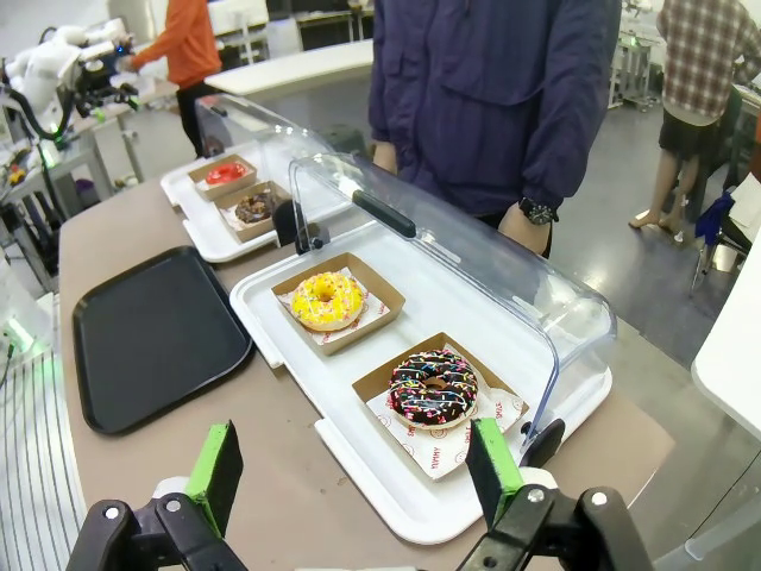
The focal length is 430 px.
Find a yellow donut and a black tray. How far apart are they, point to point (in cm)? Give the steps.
Yellow donut: pixel (328, 300), depth ≈ 55.9 cm
Black tray: pixel (159, 333), depth ≈ 57.7 cm
Gap in the image plane ≈ 26.3 cm
Depth gap = 57.7 − 55.9 = 1.8 cm
Total distance = √(gap in the image plane² + depth gap²) = √(26.3² + 1.8²) = 26.4 cm
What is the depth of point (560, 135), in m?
0.58
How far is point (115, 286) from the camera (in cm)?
67.3
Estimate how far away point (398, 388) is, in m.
0.43
